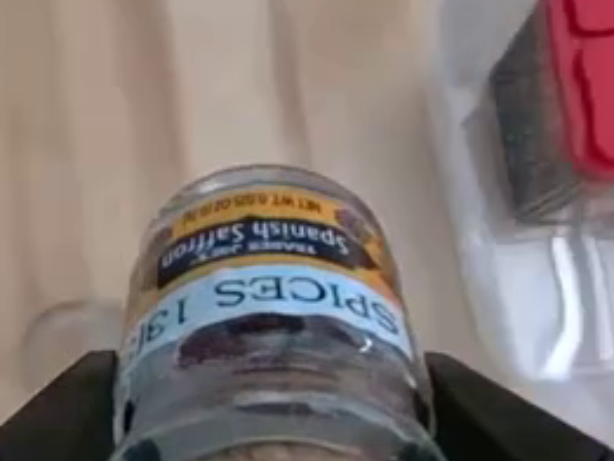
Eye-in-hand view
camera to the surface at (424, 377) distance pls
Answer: about 9.1 centimetres
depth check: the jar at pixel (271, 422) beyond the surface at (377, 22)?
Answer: no
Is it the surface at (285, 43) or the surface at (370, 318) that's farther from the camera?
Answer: the surface at (285, 43)
